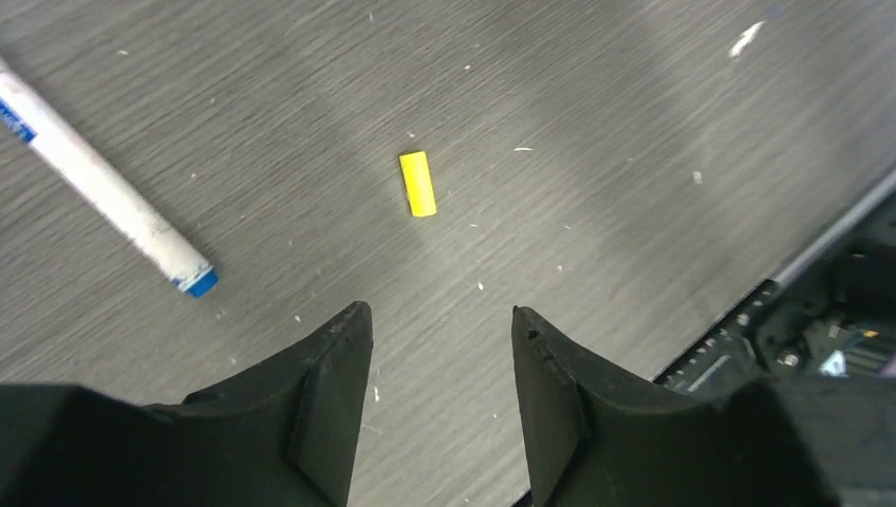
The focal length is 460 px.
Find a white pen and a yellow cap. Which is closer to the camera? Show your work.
White pen: pixel (32, 120), depth ≈ 16.4 cm
Yellow cap: pixel (415, 166), depth ≈ 21.8 cm
Comparison: 16.4 < 21.8
Answer: white pen
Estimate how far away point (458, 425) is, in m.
0.26
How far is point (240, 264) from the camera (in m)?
0.21
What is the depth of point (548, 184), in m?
0.25
